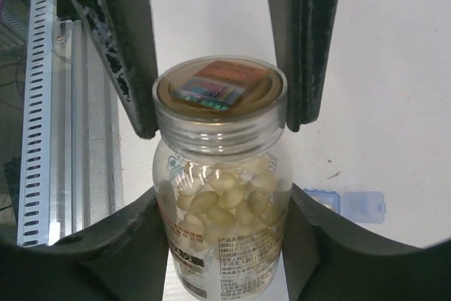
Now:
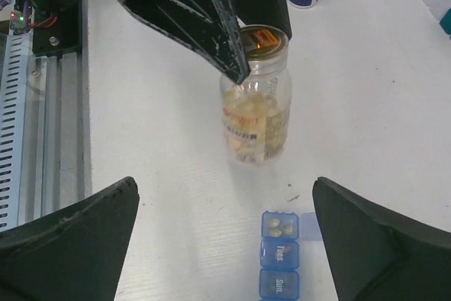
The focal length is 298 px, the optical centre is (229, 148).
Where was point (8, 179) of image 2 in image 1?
[39, 149]
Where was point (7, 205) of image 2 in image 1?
[39, 175]
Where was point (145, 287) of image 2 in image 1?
hidden
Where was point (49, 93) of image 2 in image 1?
[75, 60]
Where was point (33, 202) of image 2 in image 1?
[64, 172]
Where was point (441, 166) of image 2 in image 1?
out of view
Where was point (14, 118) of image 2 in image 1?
[41, 86]
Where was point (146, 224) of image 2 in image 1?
hidden
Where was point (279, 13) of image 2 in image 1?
moved
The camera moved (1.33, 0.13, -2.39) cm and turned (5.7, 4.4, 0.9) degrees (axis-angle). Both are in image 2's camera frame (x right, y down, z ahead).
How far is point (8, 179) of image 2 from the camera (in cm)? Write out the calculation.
In image 1: (39, 149)
Lens distortion: small
Without the rotation = (39, 149) rotated by (-5.7, -4.4, -0.9) degrees = (4, 183)
Parallax in x = 4 - 8 = -4 px, too small to triangulate
Depth by eye ≈ 36.8 cm
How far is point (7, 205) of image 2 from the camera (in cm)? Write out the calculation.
In image 1: (39, 175)
Lens distortion: small
Without the rotation = (39, 175) rotated by (-5.7, -4.4, -0.9) degrees = (3, 211)
Parallax in y = 211 - 205 = 6 px, too small to triangulate
Depth by eye ≈ 35.5 cm
